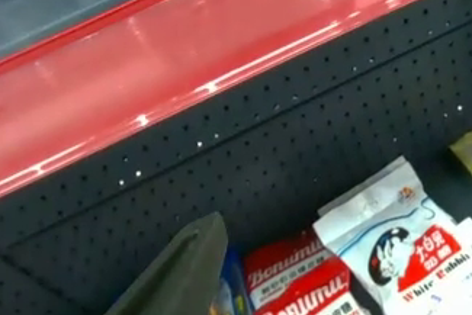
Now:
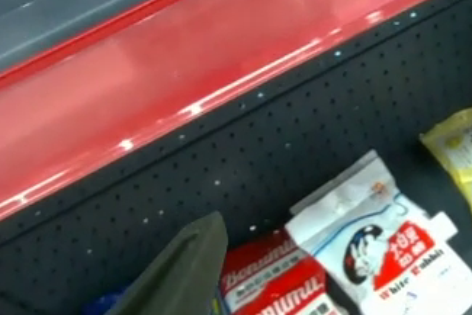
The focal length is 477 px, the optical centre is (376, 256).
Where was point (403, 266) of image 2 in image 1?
[428, 269]
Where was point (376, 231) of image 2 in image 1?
[403, 234]
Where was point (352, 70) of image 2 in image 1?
[384, 75]
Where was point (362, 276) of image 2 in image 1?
[386, 277]
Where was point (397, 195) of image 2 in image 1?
[424, 199]
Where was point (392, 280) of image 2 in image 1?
[417, 283]
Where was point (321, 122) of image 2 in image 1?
[352, 126]
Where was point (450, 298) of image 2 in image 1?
out of view
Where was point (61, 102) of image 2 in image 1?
[111, 63]
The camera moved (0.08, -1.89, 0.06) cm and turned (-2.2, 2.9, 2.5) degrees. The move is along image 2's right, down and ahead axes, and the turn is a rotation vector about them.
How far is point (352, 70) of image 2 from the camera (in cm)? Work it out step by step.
Match in image 1: (384, 75)
Lens distortion: small
Without the rotation = (384, 75) rotated by (2.2, -2.9, -2.5) degrees = (351, 54)
Disparity in y = 54 − 70 = -16 px
Pixels from centre = 54 − 256 = -202 px
Depth = (focal length × move down − pixels from centre × move ahead) / disparity = (477 × (-1.89) − (-202) × 0.06) / (-16) = (-901.53 − (-12.12)) / (-16) = -889.41 / (-16) = 55.6 cm
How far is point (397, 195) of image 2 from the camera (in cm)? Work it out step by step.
Match in image 1: (424, 199)
Lens distortion: small
Without the rotation = (424, 199) rotated by (2.2, -2.9, -2.5) degrees = (397, 179)
Disparity in y = 179 − 195 = -16 px
Pixels from centre = 179 − 256 = -77 px
Depth = (focal length × move down − pixels from centre × move ahead) / disparity = (477 × (-1.89) − (-77) × 0.06) / (-16) = (-901.53 − (-4.62)) / (-16) = -896.91 / (-16) = 56.1 cm
